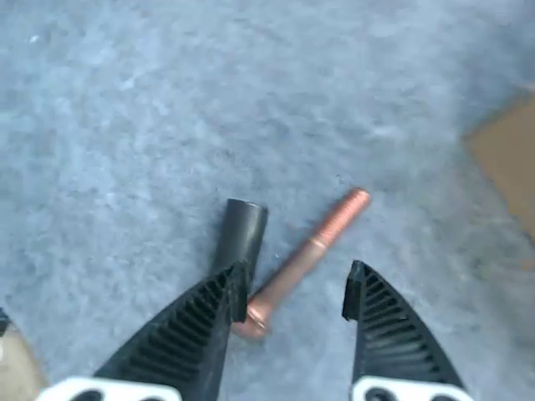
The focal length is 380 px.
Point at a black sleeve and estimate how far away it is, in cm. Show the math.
Position in the image: (242, 233)
Opposite edges: (218, 238), (259, 249)
Apparent size = sqrt((259 - 218)**2 + (249 - 238)**2) = 42 px
Actual size ~ 1.7 cm
Depth = focal length * actual size / apparent size = 380 * 1.7 / 42 = 15.4 cm
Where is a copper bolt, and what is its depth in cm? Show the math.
Position in the image: (305, 252)
Opposite edges: (241, 336), (358, 188)
Apparent size = sqrt((358 - 241)**2 + (336 - 188)**2) = 189 px
Actual size ~ 7.5 cm
Depth = focal length * actual size / apparent size = 380 * 7.5 / 189 = 15.1 cm
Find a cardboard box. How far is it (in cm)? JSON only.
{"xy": [512, 158], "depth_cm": 13.5}
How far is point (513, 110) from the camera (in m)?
0.12
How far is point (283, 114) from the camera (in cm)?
16.5
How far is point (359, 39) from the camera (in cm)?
16.8
